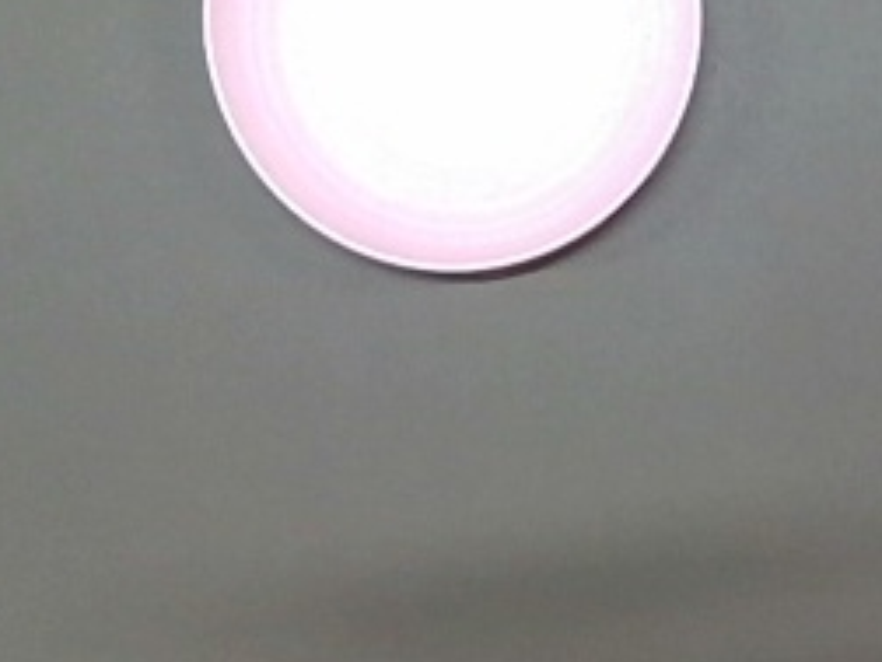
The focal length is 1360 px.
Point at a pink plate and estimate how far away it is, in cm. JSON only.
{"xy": [453, 12], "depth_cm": 54.6}
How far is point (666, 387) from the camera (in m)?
0.57
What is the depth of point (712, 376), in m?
0.57
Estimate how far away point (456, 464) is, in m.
0.58
